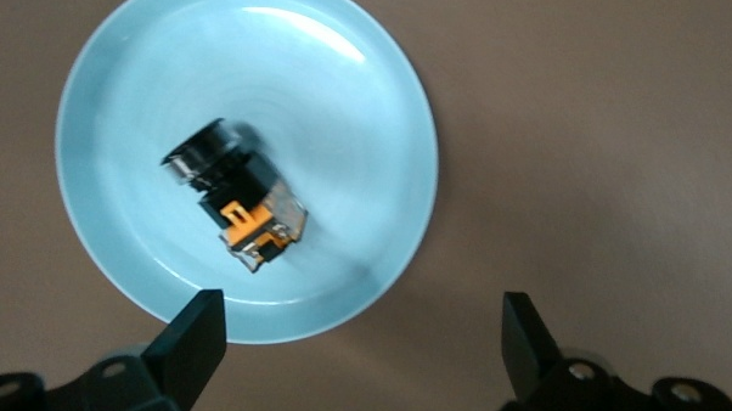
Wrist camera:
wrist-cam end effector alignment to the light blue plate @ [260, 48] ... left by 0.06 metres / up by 0.10 metres
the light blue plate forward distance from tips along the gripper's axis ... 0.08 metres
